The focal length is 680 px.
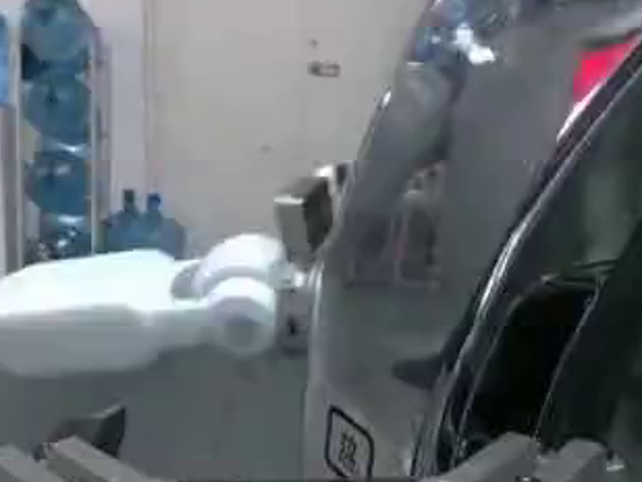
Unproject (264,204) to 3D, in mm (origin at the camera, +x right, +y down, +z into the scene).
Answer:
(-299, -188, 3540)

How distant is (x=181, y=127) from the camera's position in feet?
11.375

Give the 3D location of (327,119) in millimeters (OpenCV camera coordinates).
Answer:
(25, -624, 3532)

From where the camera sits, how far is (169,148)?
346.9 centimetres

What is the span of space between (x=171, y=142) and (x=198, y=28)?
23.45 inches

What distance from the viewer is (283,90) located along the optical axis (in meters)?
3.499

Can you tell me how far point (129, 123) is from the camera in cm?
343.5

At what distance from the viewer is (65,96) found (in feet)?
10.026

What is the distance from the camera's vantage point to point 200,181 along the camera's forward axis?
349.8cm

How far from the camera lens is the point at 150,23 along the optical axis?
11.183 ft

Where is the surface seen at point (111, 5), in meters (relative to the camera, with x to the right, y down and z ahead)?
(-1.073, -1.204, 3.379)

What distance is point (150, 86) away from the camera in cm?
343.4

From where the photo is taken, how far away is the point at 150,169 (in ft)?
11.381
